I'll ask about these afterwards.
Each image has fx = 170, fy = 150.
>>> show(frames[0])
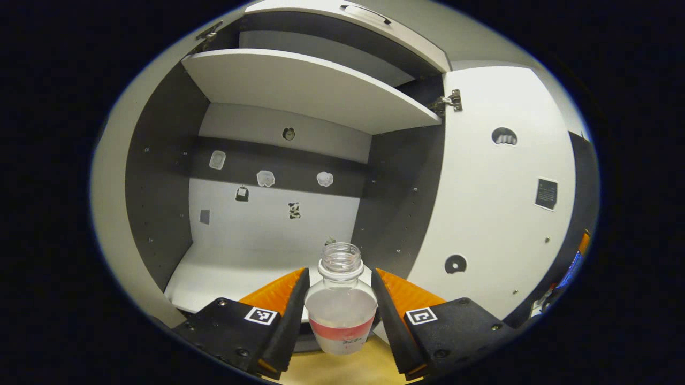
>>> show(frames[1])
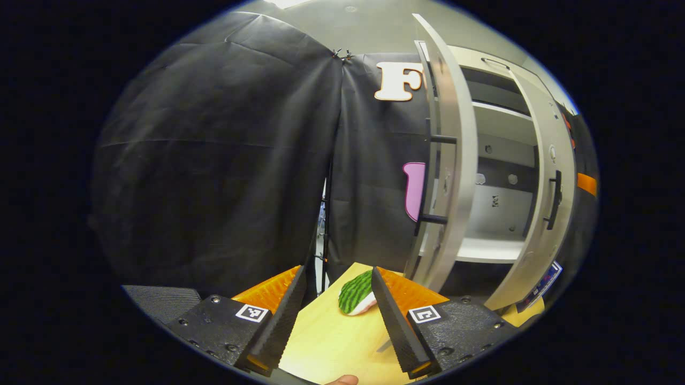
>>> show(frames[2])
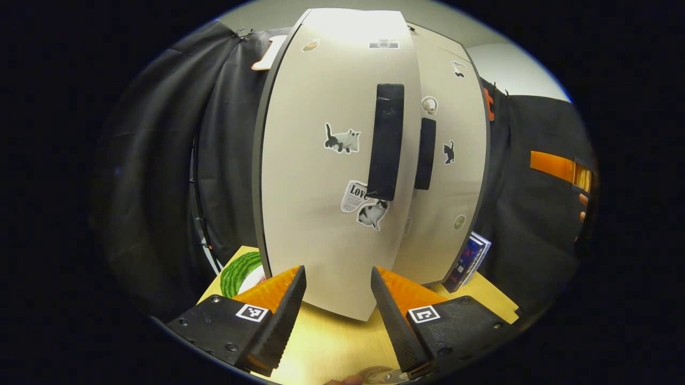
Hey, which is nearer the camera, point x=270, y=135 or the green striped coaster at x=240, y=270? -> point x=270, y=135
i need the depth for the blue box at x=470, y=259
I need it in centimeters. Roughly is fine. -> around 38 cm
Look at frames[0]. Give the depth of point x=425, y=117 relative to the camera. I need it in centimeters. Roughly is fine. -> around 28 cm
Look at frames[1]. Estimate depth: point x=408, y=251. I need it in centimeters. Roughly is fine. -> around 71 cm
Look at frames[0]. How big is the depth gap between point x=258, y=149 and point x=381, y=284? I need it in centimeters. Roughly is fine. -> around 25 cm
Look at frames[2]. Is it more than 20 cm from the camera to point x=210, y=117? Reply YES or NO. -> YES
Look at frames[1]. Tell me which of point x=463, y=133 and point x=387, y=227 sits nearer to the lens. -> point x=463, y=133
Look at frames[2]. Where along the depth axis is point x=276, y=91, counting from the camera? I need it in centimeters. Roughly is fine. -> around 22 cm
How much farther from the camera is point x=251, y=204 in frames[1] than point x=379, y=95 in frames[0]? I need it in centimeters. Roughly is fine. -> 21 cm
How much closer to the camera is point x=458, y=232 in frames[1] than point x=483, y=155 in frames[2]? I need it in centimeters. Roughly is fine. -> 14 cm
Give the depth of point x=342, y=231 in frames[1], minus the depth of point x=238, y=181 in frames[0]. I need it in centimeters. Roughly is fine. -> 44 cm
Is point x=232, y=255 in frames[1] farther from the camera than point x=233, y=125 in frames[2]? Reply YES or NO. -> NO
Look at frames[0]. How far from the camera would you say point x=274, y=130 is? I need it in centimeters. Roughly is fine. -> around 37 cm
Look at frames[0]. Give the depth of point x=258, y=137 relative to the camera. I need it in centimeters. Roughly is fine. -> around 36 cm
